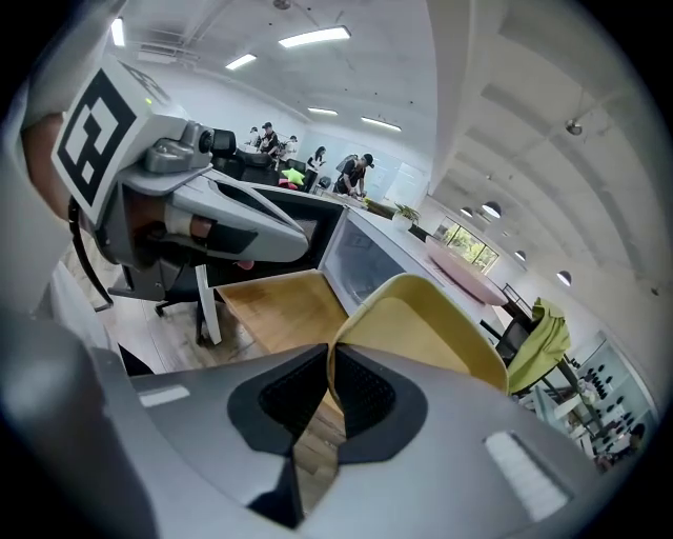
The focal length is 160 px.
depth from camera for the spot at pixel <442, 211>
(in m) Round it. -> Looks like 5.0 metres.
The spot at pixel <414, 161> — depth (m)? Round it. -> It's about 4.0 metres away.
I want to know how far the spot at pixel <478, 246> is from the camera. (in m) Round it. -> 4.5 metres.
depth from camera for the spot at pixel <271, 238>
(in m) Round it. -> That's 0.1 metres.
